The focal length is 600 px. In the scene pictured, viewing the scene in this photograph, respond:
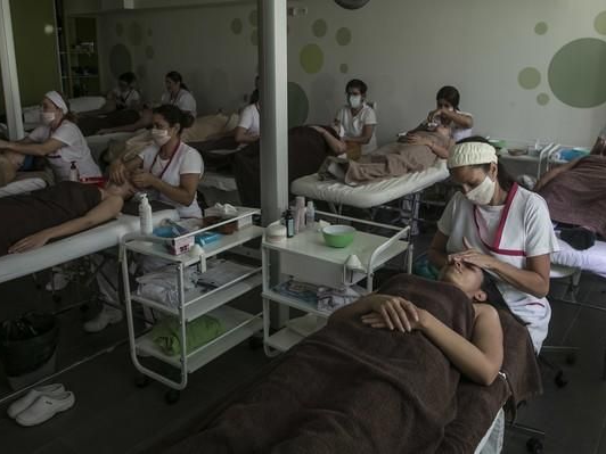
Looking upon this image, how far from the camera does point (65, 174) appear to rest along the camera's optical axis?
12.7 ft

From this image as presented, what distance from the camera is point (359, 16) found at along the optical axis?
5330mm

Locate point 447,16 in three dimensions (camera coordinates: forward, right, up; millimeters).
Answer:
(4850, 1178, 1723)

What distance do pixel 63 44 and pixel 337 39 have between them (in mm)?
4103

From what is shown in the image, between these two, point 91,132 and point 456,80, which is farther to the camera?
point 91,132

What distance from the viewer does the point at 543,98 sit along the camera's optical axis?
4530 millimetres

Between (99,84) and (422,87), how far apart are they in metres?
4.61

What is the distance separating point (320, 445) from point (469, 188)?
123 centimetres

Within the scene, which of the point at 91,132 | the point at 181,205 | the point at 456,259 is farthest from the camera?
the point at 91,132

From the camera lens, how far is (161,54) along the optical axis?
706 cm

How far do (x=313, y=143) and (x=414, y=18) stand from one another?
4.93 feet

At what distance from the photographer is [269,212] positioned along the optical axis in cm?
293

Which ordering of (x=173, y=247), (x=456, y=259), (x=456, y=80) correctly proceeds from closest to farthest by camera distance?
(x=456, y=259)
(x=173, y=247)
(x=456, y=80)

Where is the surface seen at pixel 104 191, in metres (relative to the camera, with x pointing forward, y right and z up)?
(2.89, -0.95, 0.17)

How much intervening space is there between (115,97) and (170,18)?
114 cm

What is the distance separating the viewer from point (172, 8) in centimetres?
668

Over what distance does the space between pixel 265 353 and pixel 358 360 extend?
142cm

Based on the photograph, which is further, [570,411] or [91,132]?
[91,132]

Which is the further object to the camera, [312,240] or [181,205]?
[181,205]

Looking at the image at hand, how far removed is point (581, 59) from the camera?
4309 millimetres

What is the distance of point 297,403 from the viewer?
1350 millimetres

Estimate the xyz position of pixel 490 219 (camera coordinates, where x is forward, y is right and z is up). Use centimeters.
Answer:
(213, 68, 3)

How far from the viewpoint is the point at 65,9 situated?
761cm
